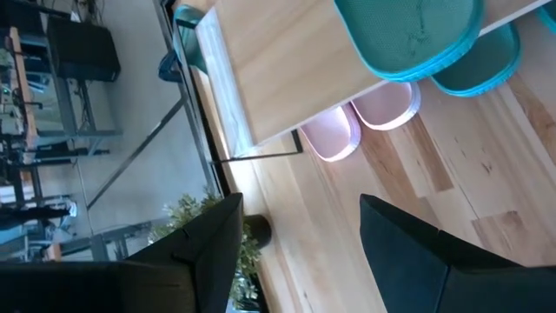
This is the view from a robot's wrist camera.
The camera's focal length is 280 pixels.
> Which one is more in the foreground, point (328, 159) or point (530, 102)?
point (530, 102)
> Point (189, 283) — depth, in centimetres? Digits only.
5.6
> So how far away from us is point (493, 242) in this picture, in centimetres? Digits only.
30.5
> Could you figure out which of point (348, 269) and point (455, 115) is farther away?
point (348, 269)
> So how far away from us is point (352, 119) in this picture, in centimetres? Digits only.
38.3
